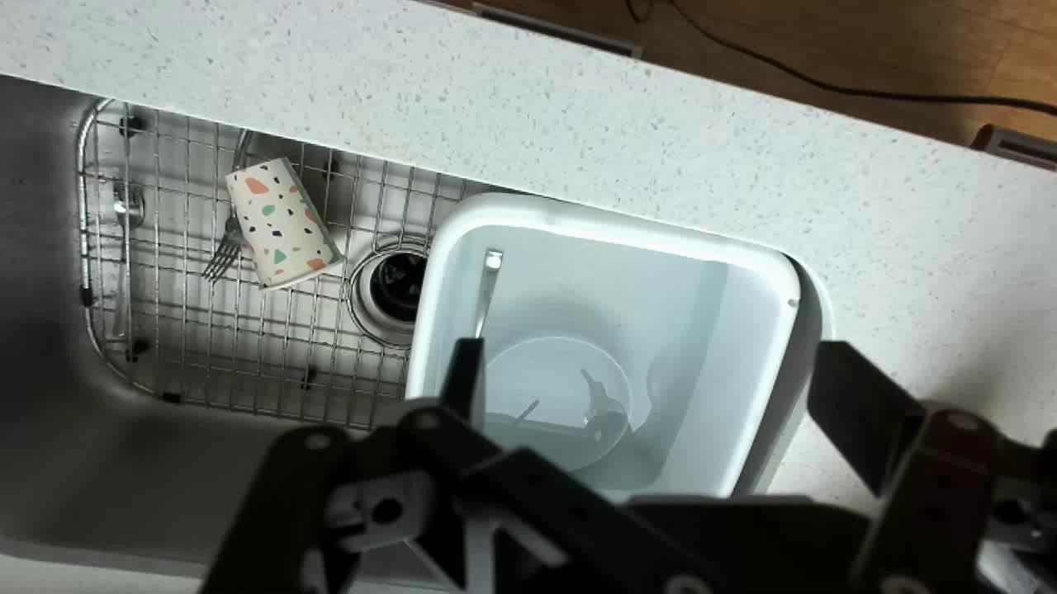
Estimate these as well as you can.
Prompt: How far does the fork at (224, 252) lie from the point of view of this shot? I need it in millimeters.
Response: 649 millimeters.

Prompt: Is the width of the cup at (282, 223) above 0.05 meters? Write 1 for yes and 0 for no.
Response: 1

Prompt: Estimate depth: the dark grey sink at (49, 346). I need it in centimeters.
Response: Close to 62.4 centimeters.

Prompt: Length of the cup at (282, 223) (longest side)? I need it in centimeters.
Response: Approximately 11.3 centimeters.

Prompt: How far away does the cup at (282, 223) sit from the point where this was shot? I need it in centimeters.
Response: Looks like 56.1 centimeters.

